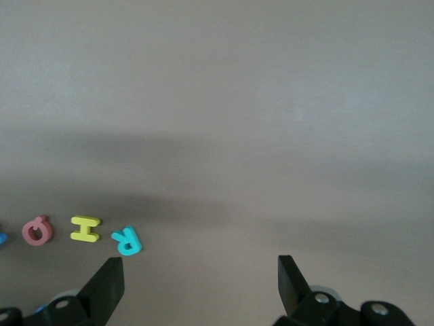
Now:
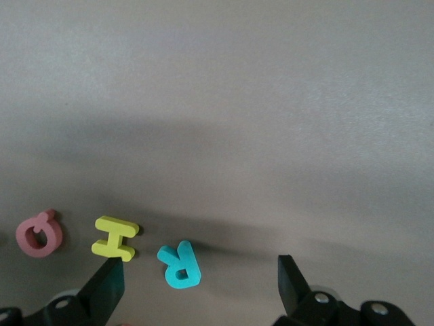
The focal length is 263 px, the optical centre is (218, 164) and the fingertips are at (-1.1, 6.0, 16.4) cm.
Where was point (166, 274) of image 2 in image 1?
[118, 247]
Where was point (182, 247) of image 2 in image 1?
[126, 230]
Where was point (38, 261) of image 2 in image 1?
[37, 248]
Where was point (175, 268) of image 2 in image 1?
[123, 243]
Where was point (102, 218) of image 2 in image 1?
[75, 216]
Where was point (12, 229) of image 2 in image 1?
[19, 229]
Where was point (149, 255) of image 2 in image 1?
[108, 237]
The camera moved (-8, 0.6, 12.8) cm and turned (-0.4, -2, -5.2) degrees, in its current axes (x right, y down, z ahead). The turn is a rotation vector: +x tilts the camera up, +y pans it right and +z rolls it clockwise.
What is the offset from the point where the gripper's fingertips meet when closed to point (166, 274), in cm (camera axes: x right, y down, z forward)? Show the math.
Same point in image 1: (118, 247)
Lens distortion: small
Corrected for the turn = (118, 247) rotated by (0.4, 2, 5.2) degrees = (122, 235)
Disparity in x = 122 - 166 = -44 px
Pixels from centre = 122 - 218 = -96 px
Depth = (focal length * move right - pixels from centre * move ahead) / disparity = (263 * (-8) - (-96) * 12.8) / (-44) = (-2104 - (-1228.8)) / (-44) = -875.2 / (-44) = 19.9 cm
Right of the camera = (x - centre x) * depth / focal length = (166 - 218) * 19.9 / 263 = -3.9 cm
Down from the camera = (y - centre y) * depth / focal length = (274 - 164) * 19.9 / 263 = 8.3 cm
From the fingertips = (right, down, depth) - fingertips = (-3.9, 8.3, 19.9) - (-1.1, 6.0, 16.4) = (-2.8, 2.3, 3.5) cm
Is that point where the fingertips would close? no
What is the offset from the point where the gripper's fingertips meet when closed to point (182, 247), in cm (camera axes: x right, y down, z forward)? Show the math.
Same point in image 1: (126, 230)
Lens distortion: small
Corrected for the turn = (126, 230) rotated by (0.4, 2, 5.2) degrees = (131, 219)
Disparity in x = 131 - 182 = -51 px
Pixels from centre = 131 - 218 = -87 px
Depth = (focal length * move right - pixels from centre * move ahead) / disparity = (263 * (-8) - (-87) * 12.8) / (-51) = (-2104 - (-1113.6)) / (-51) = -990.4 / (-51) = 19.4 cm
Right of the camera = (x - centre x) * depth / focal length = (182 - 218) * 19.4 / 263 = -2.7 cm
Down from the camera = (y - centre y) * depth / focal length = (247 - 164) * 19.4 / 263 = 6.1 cm
From the fingertips = (right, down, depth) - fingertips = (-2.7, 6.1, 19.4) - (-1.1, 6.0, 16.4) = (-1.6, 0.1, 3.0) cm
Is that point where the fingertips would close? no
